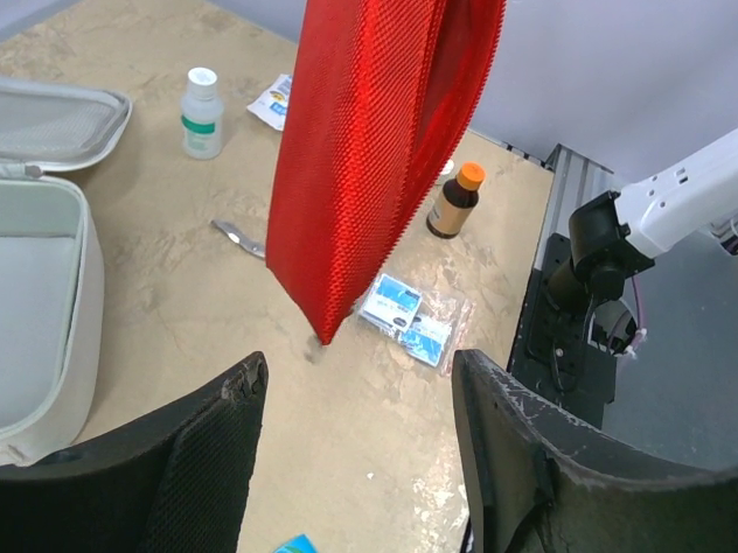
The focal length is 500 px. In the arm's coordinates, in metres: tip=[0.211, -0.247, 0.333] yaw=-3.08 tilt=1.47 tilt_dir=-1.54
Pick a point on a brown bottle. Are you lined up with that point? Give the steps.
Brown bottle: pixel (458, 200)
Going straight down, the gripper lands at: (282, 539)
Error right in the image: about 0.149 m
Error up in the image: about 0.346 m
Image right, in the arm's axes = (cos(yaw), sin(yaw)) = (cos(-3.08), sin(-3.08)) = (-0.998, -0.062)
Image up, in the arm's axes = (-sin(yaw), cos(yaw)) = (0.062, -0.998)
Move = error right * image right + error up * image up = 0.149 * (-0.998, -0.062) + 0.346 * (0.062, -0.998) = (-0.127, -0.355) m
Target = tip + move = (0.211, -0.247) + (-0.127, -0.355) = (0.084, -0.602) m
Length of the move = sqrt((-0.127)^2 + (-0.355)^2) = 0.377 m
Lined up (within 0.02 m)? 0.377 >= 0.02, so no
